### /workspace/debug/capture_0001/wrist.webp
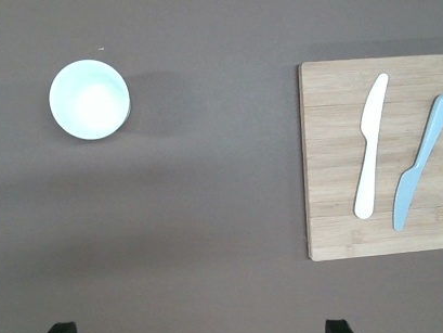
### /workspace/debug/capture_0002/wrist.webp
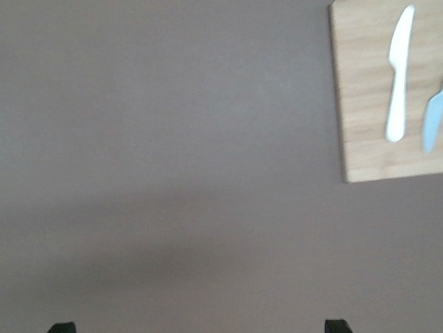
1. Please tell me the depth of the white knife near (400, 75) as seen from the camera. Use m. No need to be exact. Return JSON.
{"result_m": 0.55}
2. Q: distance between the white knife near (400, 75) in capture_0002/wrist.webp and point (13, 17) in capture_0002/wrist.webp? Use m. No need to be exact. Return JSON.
{"result_m": 0.52}
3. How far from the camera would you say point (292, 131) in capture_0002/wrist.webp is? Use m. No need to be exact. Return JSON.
{"result_m": 0.57}
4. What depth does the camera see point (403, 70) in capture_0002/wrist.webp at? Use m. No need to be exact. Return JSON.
{"result_m": 0.55}
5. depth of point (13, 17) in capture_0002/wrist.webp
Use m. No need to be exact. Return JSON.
{"result_m": 0.56}
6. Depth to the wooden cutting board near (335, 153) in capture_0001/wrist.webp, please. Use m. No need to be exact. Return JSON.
{"result_m": 0.50}
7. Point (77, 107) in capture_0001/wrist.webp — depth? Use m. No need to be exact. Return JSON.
{"result_m": 0.46}
